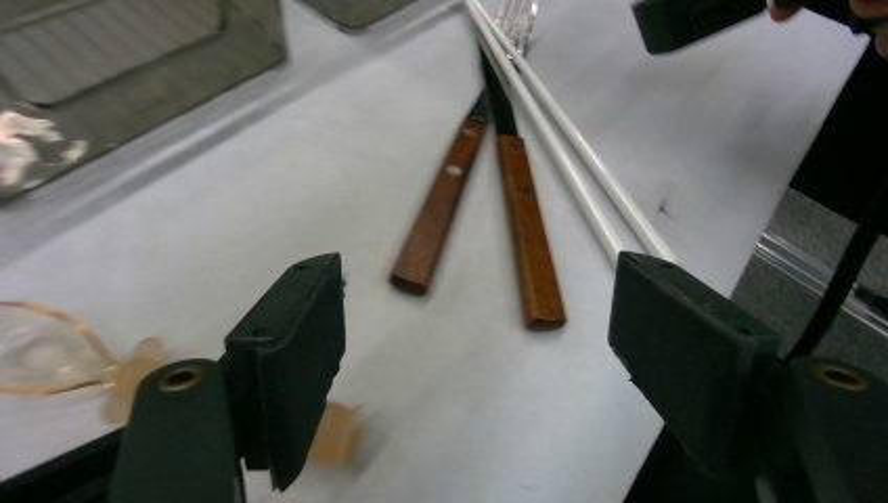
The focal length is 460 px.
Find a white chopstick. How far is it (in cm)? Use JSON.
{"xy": [497, 45], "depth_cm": 26.4}
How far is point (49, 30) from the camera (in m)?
0.152
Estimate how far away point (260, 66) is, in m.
0.231
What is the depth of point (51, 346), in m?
0.154
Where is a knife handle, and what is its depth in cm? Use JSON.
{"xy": [541, 292], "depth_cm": 17.8}
